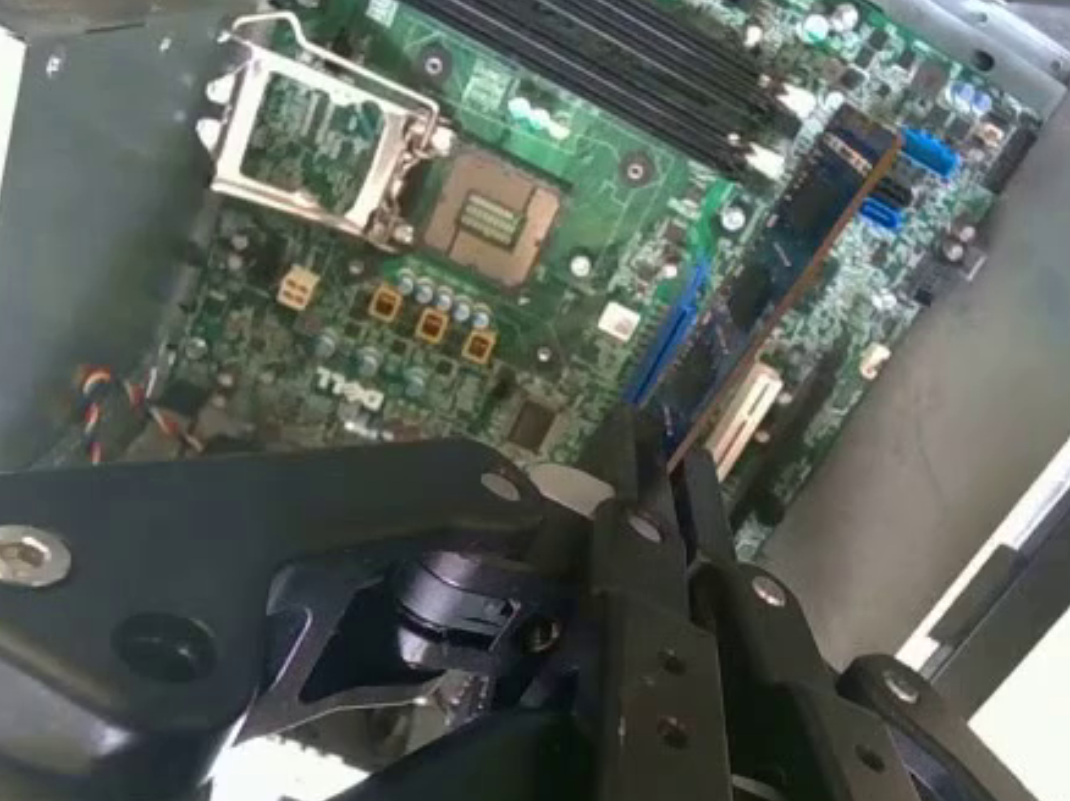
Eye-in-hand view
Tell me how far into the scene the processor chip near (497, 213) sits, measured from the camera. [cm] A rough figure will do. Tell me briefly. Answer: Looks like 34 centimetres.
From this photo, how wide is the processor chip near (497, 213) (cm)? A rough figure will do. Tell me briefly. Answer: Roughly 4 centimetres.
